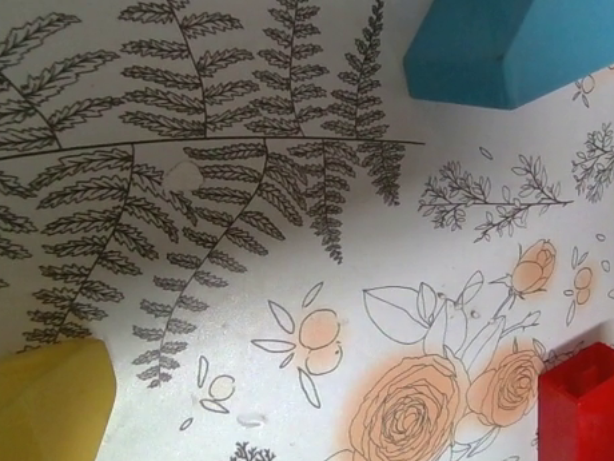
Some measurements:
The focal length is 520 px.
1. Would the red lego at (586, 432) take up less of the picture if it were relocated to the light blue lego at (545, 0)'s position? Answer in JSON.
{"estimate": "no"}
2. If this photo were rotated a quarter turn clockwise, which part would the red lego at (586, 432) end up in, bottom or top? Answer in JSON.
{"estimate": "bottom"}
